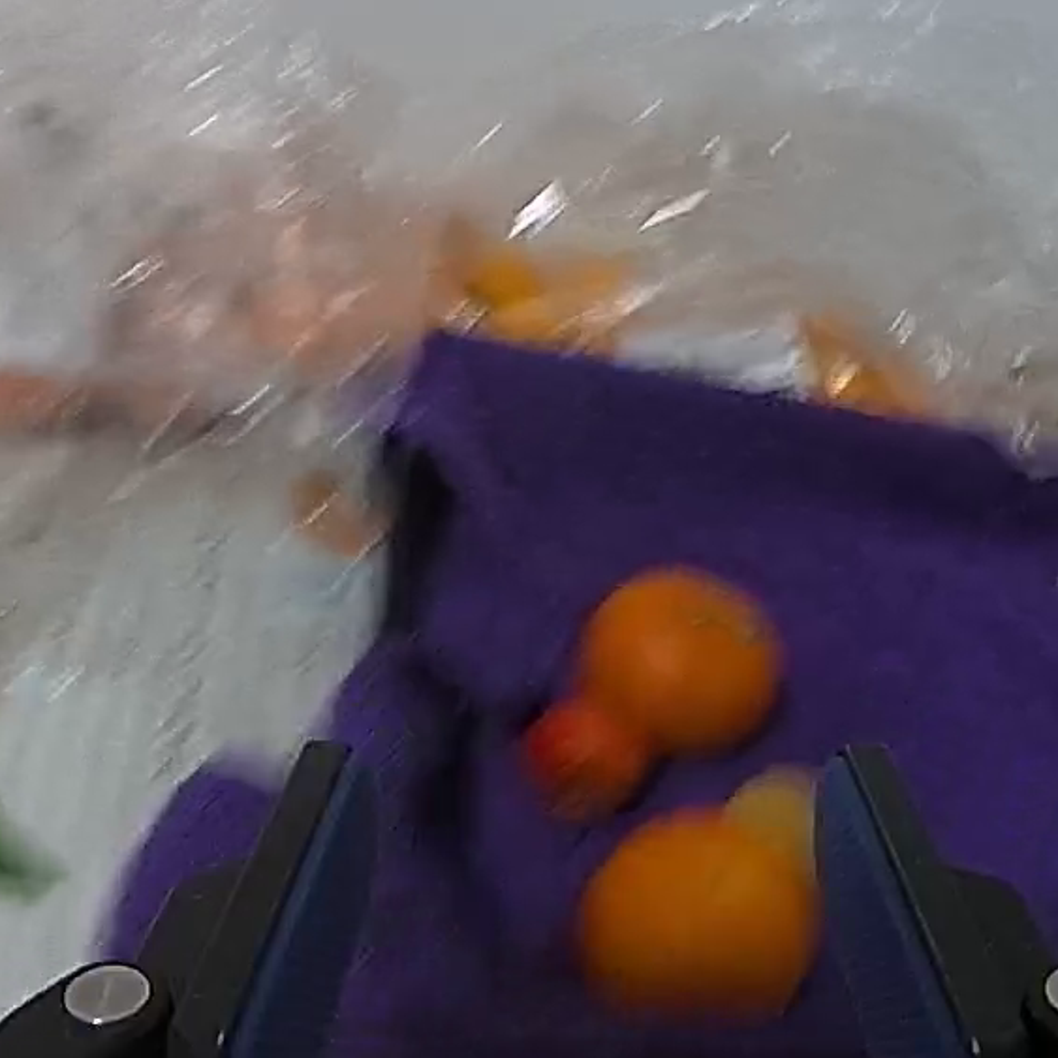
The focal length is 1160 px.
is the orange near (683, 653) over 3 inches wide No.
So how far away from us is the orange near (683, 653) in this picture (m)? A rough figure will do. 0.23 metres.
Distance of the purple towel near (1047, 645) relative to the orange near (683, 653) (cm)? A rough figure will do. 14 centimetres.
